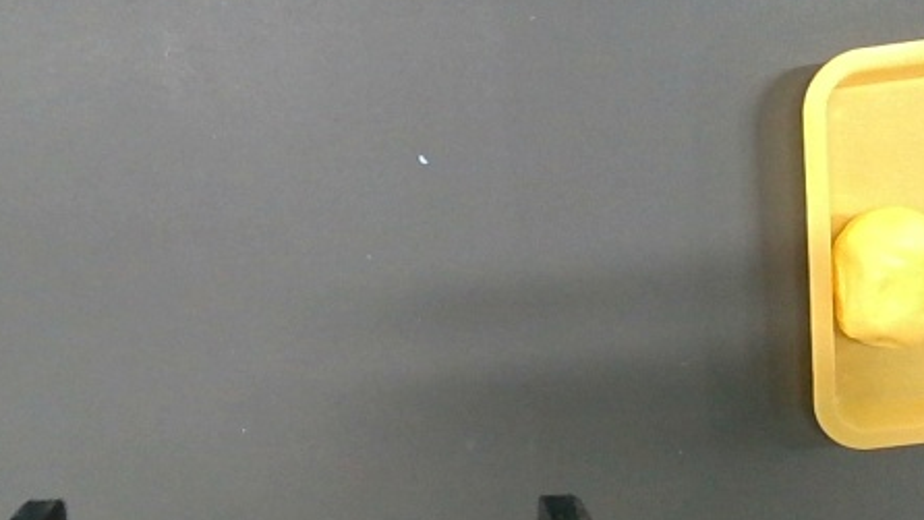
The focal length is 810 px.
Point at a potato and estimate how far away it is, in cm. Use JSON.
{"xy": [889, 274], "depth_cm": 49.3}
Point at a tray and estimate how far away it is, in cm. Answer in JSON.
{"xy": [821, 340], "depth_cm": 52.3}
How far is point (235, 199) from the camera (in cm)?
53.6
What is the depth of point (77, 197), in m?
0.537
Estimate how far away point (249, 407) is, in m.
0.560
